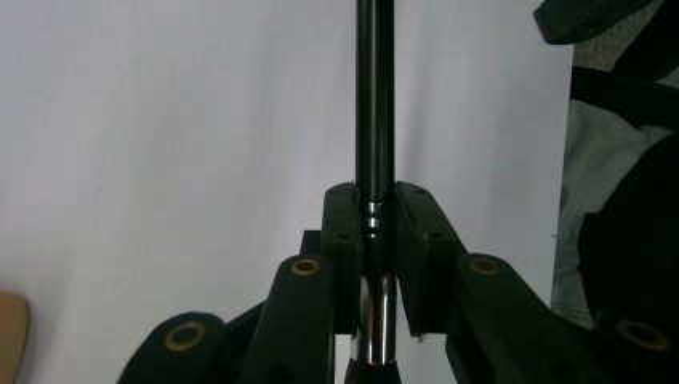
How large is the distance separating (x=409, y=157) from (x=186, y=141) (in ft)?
0.473

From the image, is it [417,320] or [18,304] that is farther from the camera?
[18,304]

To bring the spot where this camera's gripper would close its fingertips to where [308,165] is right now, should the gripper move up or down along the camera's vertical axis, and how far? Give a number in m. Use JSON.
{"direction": "up", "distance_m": 0.024}

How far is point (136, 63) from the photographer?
0.241 m

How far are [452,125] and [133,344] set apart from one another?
0.233 m

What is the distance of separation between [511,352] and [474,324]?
0.011 m

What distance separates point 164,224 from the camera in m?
0.215

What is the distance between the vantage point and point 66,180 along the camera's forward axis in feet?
0.740

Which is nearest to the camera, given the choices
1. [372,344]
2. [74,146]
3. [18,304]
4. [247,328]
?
[247,328]

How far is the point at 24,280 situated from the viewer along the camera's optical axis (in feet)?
0.698

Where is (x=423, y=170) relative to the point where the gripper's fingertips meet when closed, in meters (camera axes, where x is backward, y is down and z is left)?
(-0.101, -0.021, -0.042)

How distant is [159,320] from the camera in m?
0.203

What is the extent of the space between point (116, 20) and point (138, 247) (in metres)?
0.168

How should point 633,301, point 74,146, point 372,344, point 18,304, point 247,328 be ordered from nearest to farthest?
1. point 247,328
2. point 372,344
3. point 18,304
4. point 74,146
5. point 633,301

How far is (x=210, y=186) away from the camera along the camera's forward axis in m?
0.219

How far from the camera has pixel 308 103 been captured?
22.8 cm

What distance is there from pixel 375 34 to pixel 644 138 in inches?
15.68

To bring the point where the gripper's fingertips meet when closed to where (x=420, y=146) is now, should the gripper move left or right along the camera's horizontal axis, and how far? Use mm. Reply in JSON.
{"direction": "right", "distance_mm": 41}

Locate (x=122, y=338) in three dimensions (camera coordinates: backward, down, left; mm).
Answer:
(-202, 86, 128)

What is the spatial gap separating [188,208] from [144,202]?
2.9cm

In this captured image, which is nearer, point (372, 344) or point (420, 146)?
point (372, 344)

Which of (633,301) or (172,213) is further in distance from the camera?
(633,301)

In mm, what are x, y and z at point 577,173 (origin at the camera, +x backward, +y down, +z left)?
(-324, -17, -222)

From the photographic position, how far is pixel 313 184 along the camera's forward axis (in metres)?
0.216

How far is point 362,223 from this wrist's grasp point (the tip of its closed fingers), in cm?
2.4

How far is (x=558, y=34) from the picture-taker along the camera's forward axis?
0.099 meters

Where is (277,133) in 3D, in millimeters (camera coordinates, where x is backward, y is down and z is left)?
(-225, -38, 40)
